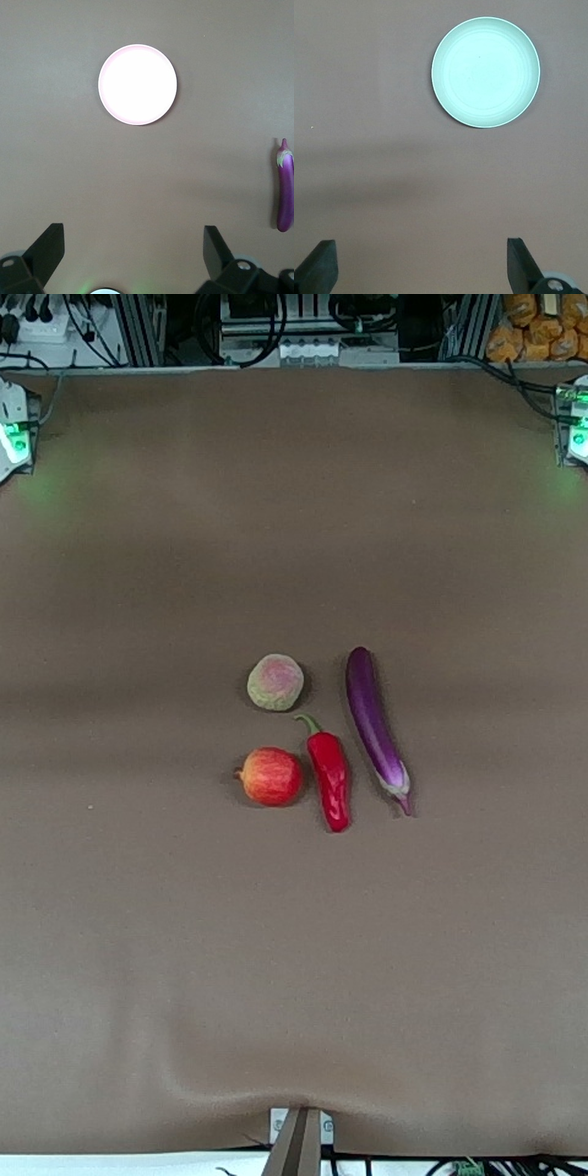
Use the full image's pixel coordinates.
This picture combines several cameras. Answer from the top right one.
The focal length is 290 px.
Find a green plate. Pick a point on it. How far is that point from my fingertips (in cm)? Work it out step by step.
Where the fingertips would meet: at (422, 244), depth: about 16.4 cm
Green plate: at (484, 72), depth: about 61.6 cm
Forward = object depth - fingertip depth = 61.6 - 16.4 = 45.2 cm
Right of the fingertips: about 10.3 cm
Down from the fingertips: about -20.2 cm
Total distance = sqrt(forward^2 + right^2 + down^2) = sqrt(45.2^2 + 10.3^2 + (-20.2)^2) = 50.6 cm
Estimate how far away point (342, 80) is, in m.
0.62
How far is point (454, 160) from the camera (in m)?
0.64
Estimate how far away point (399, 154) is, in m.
0.64
